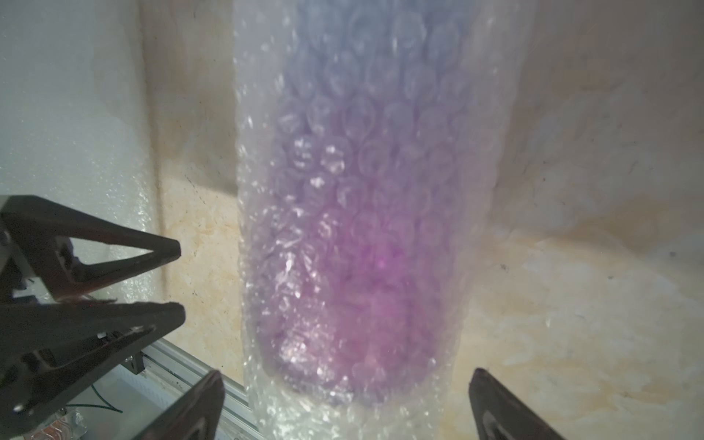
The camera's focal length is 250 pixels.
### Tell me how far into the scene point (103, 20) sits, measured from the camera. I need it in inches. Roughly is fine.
Approx. 10in.

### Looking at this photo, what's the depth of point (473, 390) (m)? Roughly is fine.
Approx. 0.09m.

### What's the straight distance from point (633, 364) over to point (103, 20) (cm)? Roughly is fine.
Approx. 49cm.

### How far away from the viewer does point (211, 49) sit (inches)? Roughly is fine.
Approx. 8in.

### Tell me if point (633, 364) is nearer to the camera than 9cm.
No.

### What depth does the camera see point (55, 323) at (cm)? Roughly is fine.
Approx. 10cm.

